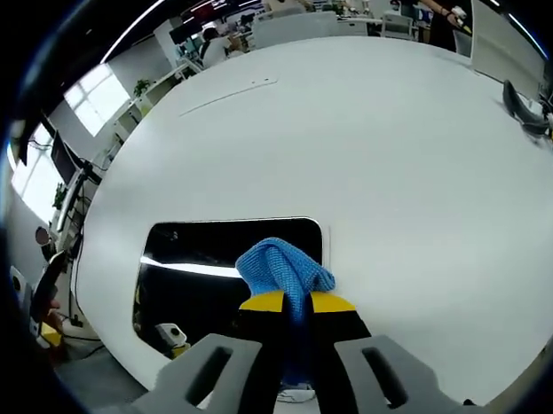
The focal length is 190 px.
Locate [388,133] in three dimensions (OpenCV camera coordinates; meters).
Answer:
(0.138, -0.093, 0.189)

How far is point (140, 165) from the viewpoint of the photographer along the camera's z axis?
0.348 metres

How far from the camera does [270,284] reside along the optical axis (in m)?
0.119

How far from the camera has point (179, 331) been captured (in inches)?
5.38

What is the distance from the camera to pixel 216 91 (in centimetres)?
42.3

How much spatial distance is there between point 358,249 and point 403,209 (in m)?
0.058

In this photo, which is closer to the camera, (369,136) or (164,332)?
(164,332)

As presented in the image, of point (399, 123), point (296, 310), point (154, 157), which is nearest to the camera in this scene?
point (296, 310)

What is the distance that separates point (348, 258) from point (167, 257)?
0.627 ft

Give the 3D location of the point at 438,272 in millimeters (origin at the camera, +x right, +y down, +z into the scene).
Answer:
(134, 55, 104)

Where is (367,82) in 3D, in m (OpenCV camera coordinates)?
(0.169, -0.237, 0.264)

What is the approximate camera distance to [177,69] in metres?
2.640

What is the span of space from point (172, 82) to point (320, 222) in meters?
4.563

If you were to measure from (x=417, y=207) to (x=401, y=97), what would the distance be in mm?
223

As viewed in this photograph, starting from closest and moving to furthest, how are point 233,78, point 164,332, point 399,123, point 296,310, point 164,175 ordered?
point 296,310 → point 164,332 → point 399,123 → point 164,175 → point 233,78

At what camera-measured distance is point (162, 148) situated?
342 mm

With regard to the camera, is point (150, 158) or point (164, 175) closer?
point (164, 175)

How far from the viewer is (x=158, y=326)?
144mm

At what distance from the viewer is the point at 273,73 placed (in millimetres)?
384

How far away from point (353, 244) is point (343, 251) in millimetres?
10

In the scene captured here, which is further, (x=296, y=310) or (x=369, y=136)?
(x=369, y=136)

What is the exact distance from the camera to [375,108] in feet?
0.718

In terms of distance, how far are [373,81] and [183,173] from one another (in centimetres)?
38.1
